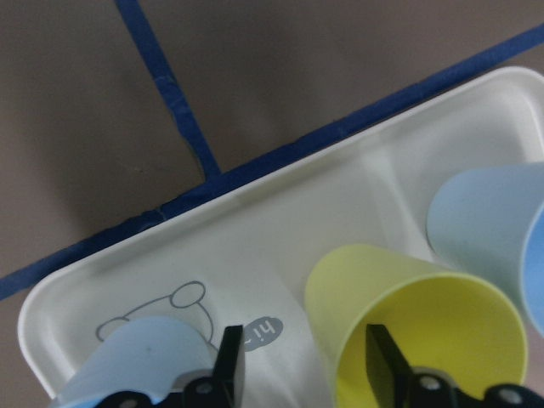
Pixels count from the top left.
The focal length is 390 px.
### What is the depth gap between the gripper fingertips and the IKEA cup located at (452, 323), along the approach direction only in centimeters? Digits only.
1.5

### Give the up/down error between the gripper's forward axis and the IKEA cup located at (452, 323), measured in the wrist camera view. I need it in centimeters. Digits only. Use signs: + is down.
-0.4

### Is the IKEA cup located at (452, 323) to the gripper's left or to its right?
right

